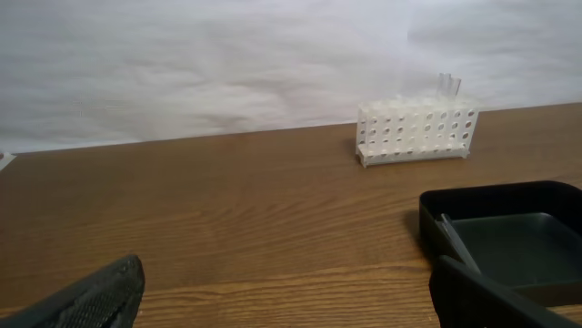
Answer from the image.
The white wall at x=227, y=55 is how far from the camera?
roughly 55.9 centimeters
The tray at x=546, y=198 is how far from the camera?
roughly 34.8 centimeters
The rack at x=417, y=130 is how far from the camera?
roughly 46.0 centimeters
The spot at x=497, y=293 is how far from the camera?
roughly 6.9 centimeters
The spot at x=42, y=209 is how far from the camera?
roughly 43.9 centimeters
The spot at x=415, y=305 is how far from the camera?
roughly 26.7 centimeters
